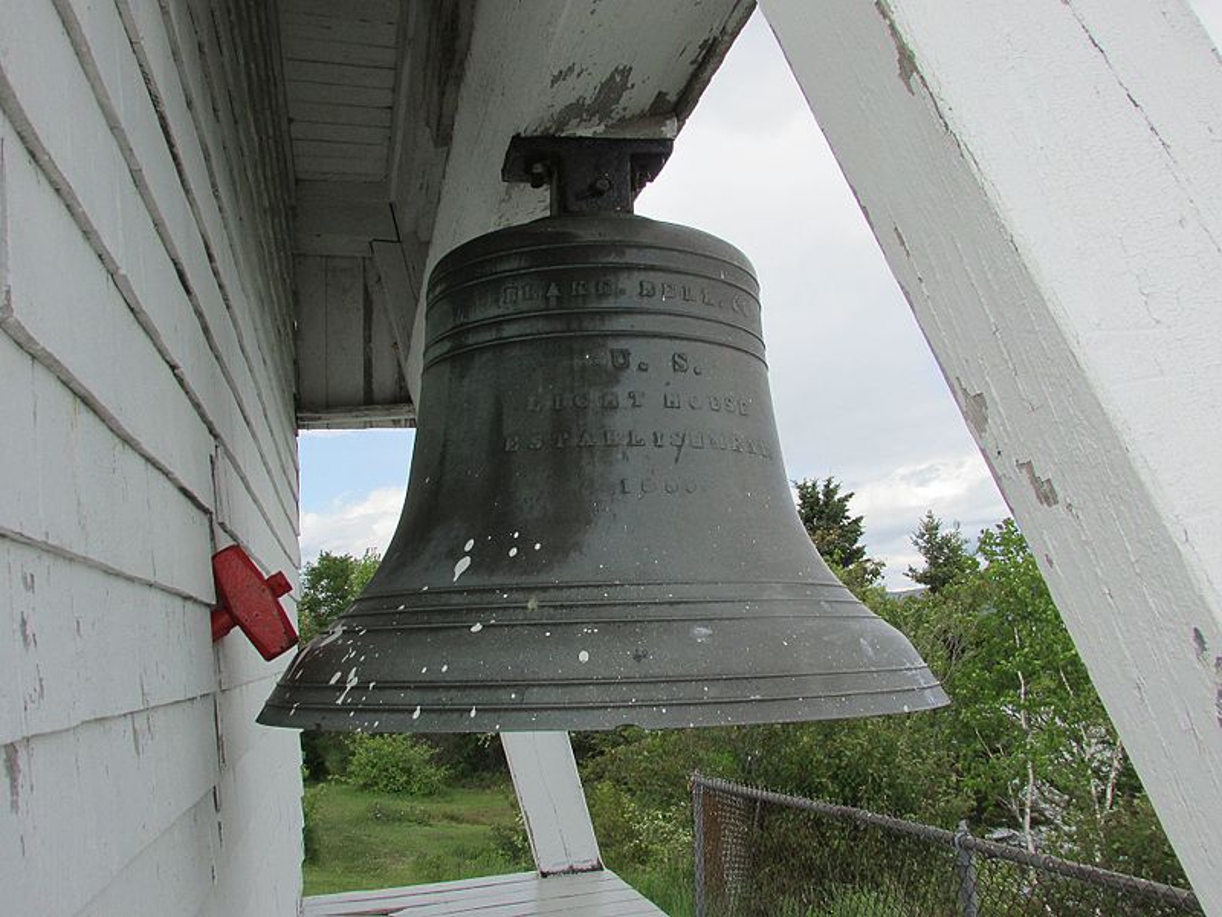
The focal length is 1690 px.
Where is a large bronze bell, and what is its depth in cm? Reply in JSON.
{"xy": [596, 514], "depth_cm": 263.8}
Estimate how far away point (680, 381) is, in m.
2.769
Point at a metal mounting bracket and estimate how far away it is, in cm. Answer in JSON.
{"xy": [587, 170], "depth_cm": 299.3}
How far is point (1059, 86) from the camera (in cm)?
185.2
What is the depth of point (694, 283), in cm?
283.0
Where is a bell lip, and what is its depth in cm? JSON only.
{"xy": [599, 719], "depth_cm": 230.4}
